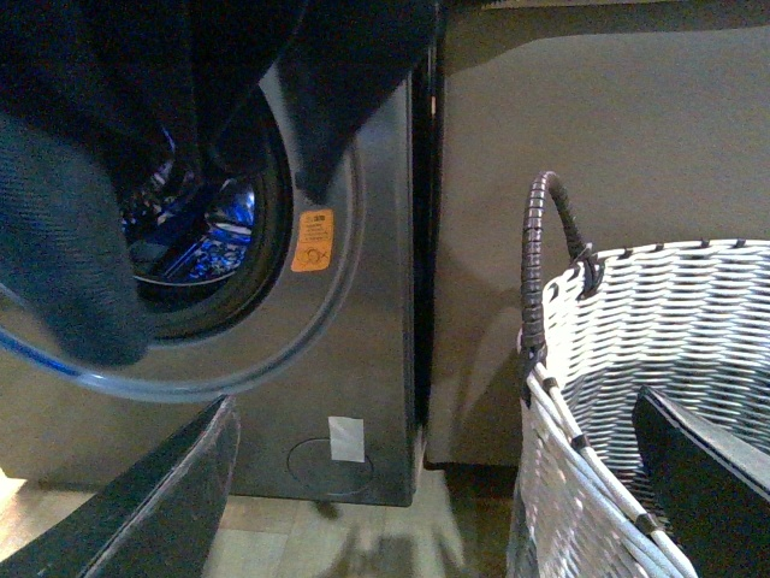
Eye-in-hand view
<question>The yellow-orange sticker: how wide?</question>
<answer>3.4 cm</answer>
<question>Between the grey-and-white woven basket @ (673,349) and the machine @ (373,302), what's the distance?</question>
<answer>29.2 cm</answer>
